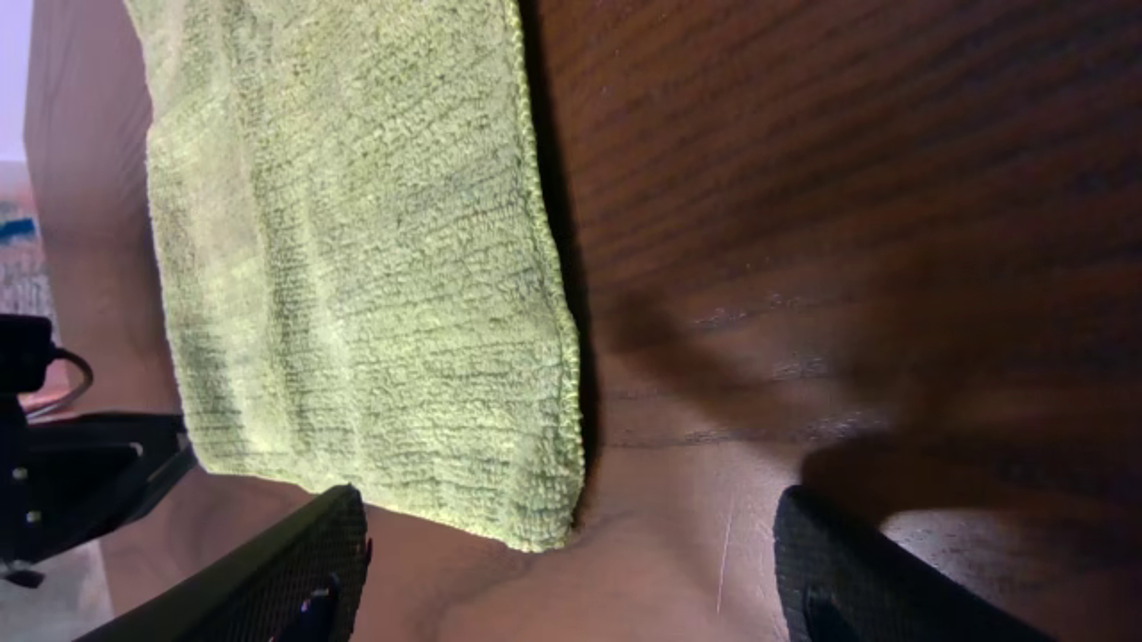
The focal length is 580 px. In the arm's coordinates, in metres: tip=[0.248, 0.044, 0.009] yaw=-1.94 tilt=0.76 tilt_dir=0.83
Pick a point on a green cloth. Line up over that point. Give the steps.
Green cloth: pixel (370, 329)
Where the gripper would land: (655, 478)
Offset right in the image ~ -0.097 m
Offset up in the image ~ 0.017 m
Image right, in the arm's axes = (cos(yaw), sin(yaw)) = (cos(-1.94), sin(-1.94)) = (-0.361, -0.933)
Image up, in the arm's axes = (-sin(yaw), cos(yaw)) = (0.933, -0.361)
Move = offset right * image right + offset up * image up = -0.097 * (-0.361, -0.933) + 0.017 * (0.933, -0.361) = (0.051, 0.084) m
Goal = tip + move = (0.248, 0.044) + (0.051, 0.084) = (0.299, 0.128) m
Distance to move = sqrt(0.051**2 + 0.084**2) = 0.098 m
Lined up already (within 0.02 m)? 0.098 >= 0.02, so no
